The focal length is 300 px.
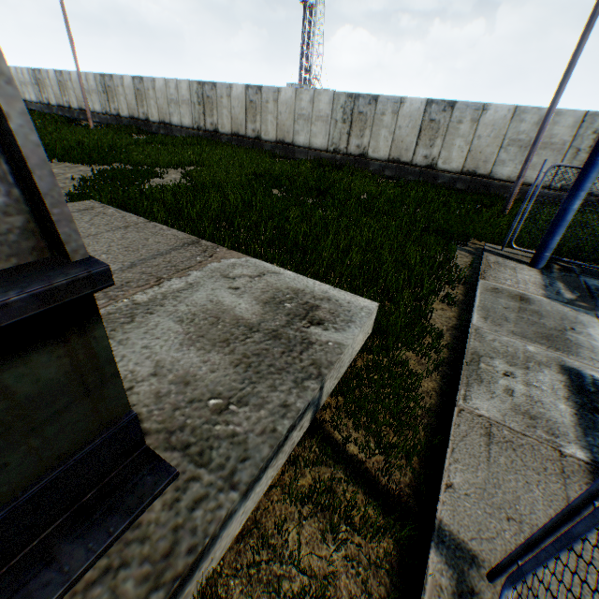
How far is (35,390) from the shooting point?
4.66ft

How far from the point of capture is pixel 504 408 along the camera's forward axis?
3436 mm

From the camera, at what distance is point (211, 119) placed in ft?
68.2

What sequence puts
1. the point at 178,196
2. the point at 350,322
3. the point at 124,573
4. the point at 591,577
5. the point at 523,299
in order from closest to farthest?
the point at 124,573, the point at 591,577, the point at 350,322, the point at 523,299, the point at 178,196

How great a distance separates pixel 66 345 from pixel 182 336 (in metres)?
1.76

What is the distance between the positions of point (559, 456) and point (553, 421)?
0.48m

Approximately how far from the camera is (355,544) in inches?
93.4

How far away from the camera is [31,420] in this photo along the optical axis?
4.77 feet

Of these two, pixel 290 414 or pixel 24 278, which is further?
pixel 290 414

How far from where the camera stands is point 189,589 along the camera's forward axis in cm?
179

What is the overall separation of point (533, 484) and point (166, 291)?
444 cm

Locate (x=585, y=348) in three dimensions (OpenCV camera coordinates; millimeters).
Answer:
(4356, 749, 4562)

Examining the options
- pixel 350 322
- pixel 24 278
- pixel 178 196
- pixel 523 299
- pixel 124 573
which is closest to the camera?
pixel 24 278

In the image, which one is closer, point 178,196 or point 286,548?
point 286,548

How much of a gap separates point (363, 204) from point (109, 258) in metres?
8.19

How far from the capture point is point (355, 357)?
4.18 meters

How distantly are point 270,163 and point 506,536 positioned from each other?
51.0 feet

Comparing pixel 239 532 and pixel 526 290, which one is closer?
pixel 239 532

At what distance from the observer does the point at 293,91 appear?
17.2m

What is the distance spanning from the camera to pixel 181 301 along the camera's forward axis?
3768 millimetres

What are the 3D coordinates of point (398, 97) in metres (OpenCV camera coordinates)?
(4.86, -9.92, 14.73)

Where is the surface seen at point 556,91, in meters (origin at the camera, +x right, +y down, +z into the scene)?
(7.73, -6.26, 9.01)

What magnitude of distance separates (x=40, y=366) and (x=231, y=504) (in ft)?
4.50
